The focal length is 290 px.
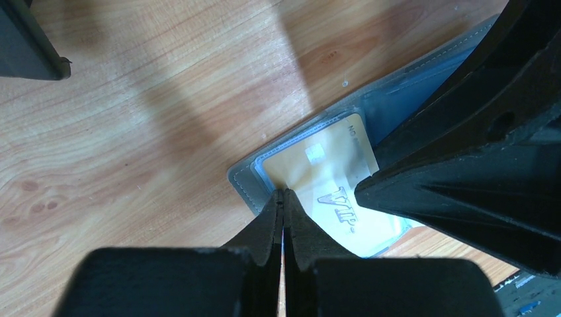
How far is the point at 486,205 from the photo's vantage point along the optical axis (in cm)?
9.9

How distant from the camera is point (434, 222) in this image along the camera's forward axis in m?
0.125

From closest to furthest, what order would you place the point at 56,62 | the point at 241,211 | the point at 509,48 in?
the point at 56,62 < the point at 509,48 < the point at 241,211

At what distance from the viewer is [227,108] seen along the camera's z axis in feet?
0.420

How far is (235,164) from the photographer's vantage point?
139 millimetres

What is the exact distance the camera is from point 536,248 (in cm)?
10.2

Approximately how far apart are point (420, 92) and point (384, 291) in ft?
0.430

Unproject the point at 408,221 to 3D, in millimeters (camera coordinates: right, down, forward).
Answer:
(80, 39, 185)

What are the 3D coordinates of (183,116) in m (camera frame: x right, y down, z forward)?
(-0.044, -0.019, 0.124)

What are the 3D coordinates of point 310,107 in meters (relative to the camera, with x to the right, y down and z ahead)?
(0.012, -0.026, 0.140)

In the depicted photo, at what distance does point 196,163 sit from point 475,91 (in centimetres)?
12.1

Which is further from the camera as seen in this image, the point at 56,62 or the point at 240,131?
the point at 240,131

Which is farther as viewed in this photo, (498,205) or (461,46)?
(461,46)

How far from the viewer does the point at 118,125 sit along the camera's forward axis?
0.117 metres

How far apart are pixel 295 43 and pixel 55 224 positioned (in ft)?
0.436

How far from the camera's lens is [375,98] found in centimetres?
14.2

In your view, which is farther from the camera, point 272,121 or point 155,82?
point 272,121

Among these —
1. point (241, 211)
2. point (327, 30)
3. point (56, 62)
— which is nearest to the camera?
point (56, 62)

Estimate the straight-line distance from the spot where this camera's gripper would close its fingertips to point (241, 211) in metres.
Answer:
0.024

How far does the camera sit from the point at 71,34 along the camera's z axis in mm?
101

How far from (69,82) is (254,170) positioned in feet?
0.270

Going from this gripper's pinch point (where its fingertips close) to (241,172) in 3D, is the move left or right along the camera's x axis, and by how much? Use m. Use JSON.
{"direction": "left", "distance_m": 0.021}

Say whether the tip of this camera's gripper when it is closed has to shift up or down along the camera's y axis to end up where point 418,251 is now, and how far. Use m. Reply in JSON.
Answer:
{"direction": "down", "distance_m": 0.050}

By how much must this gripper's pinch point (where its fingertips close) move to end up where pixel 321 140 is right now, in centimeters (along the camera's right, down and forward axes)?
(1.9, -2.8, -0.8)

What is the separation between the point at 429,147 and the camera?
0.344 feet

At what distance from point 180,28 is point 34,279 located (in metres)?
0.133

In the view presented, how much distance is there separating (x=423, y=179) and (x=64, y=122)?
0.142 meters
